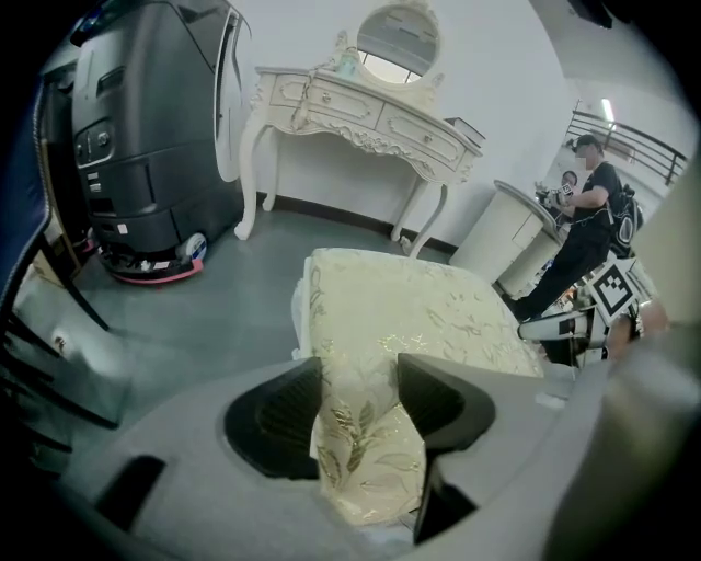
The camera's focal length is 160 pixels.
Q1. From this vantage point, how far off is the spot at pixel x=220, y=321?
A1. 444 millimetres.

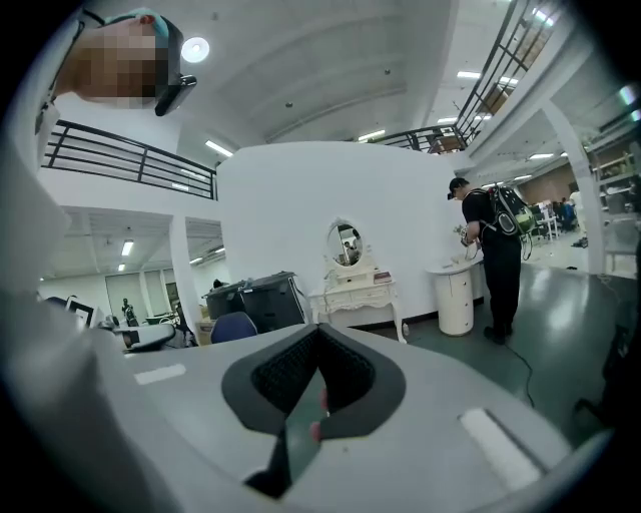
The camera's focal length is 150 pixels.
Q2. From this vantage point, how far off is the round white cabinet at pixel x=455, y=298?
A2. 1130 millimetres.

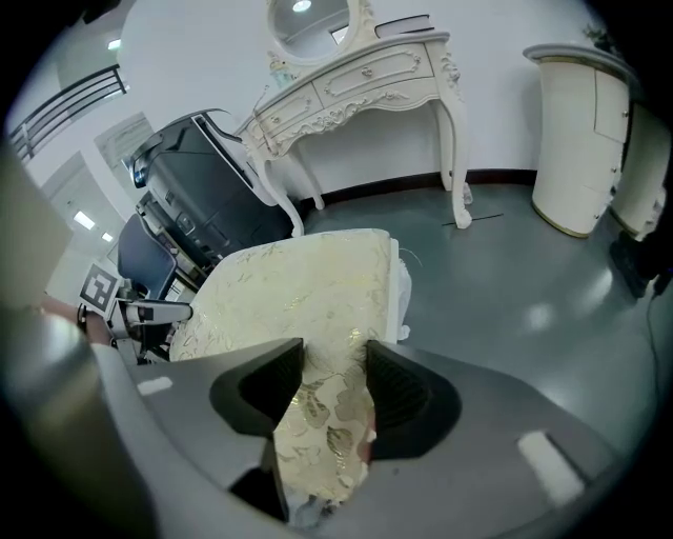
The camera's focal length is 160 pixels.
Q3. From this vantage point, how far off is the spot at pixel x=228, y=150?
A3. 690 millimetres.

